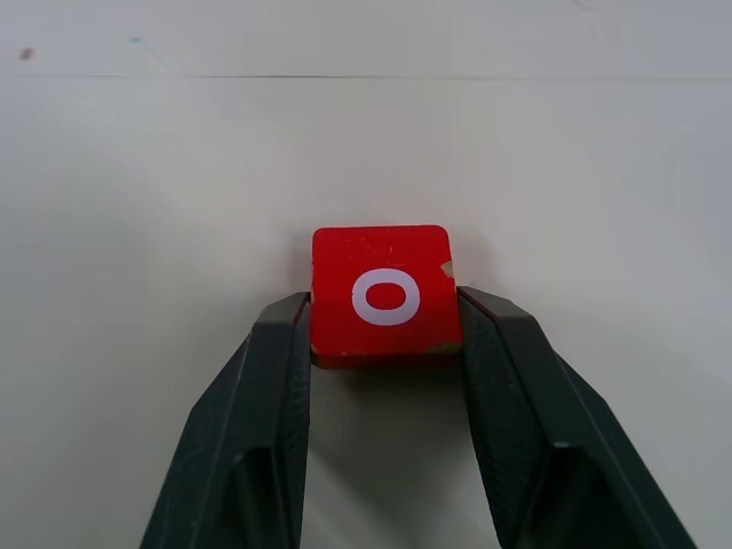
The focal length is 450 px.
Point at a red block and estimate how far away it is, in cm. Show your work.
Location: (384, 297)
Opposite edges: (312, 298), (455, 294)
Span in the image = √((455 - 312)² + (298 - 294)²) = 143 px
True span ≈ 3.0 cm
Distance = focal length × true span / span in the image = 450 × 3.0 / 143 = 9.4 cm
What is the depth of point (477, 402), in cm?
8.1
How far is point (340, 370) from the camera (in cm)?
10.5
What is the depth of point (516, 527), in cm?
6.5
